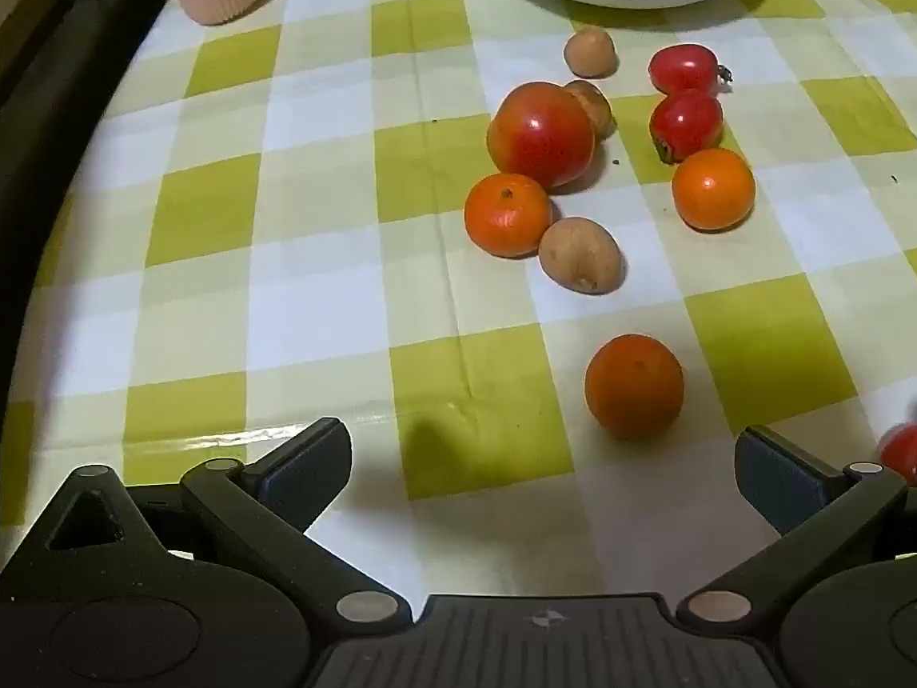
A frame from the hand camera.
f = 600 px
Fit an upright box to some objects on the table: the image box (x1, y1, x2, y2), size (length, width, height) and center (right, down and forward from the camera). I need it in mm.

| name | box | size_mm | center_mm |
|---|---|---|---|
| orange fruit | [584, 334, 684, 441] | [30, 28, 25] | [54, 17, 186] |
| small brown potato | [539, 217, 624, 294] | [29, 20, 24] | [44, -28, 209] |
| orange fruit | [464, 174, 553, 258] | [31, 26, 23] | [18, -45, 220] |
| large red tomato | [487, 82, 595, 189] | [39, 30, 37] | [32, -77, 226] |
| orange fruit | [672, 148, 756, 231] | [31, 25, 25] | [99, -58, 216] |

